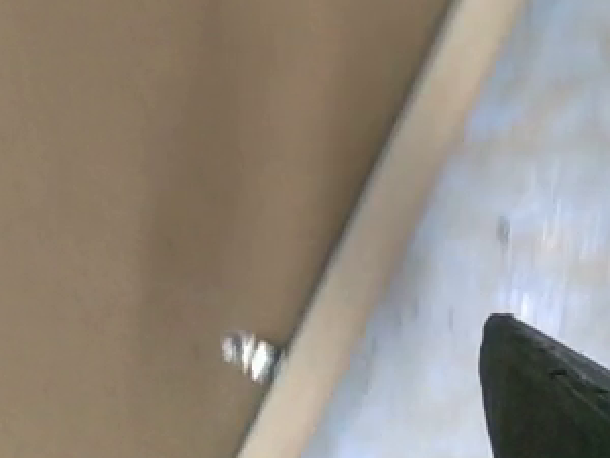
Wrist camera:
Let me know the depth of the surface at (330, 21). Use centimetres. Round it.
24 centimetres
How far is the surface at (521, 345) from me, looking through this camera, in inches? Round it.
5 inches
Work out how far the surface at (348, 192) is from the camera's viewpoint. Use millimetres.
246 millimetres
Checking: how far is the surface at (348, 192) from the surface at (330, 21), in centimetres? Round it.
5 centimetres
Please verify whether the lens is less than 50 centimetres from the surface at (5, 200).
yep
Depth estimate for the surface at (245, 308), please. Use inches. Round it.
10 inches
